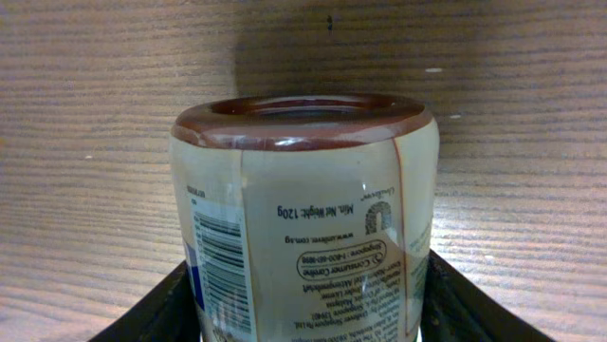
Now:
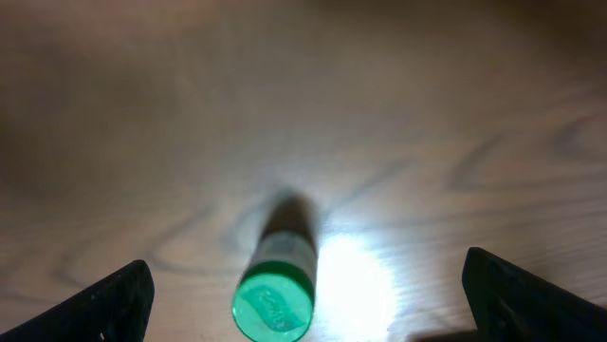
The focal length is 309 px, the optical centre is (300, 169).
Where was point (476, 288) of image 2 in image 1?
on the gripper
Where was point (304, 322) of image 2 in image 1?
out of view
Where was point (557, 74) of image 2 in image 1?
out of view
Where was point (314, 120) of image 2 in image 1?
out of view
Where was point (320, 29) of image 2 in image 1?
out of view
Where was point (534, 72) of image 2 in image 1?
out of view
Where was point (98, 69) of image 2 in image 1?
out of view
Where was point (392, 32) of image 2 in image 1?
out of view
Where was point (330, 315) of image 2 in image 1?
out of view
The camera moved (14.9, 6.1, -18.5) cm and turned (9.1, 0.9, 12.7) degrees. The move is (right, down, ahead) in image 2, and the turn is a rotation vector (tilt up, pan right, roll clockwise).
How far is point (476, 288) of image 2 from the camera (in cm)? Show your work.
In image 1: it moves with the camera, so can't triangulate
Estimated depth ≈ 8.9 cm
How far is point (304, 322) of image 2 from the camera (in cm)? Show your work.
In image 1: out of view, so can't triangulate
Estimated depth ≈ 23.2 cm
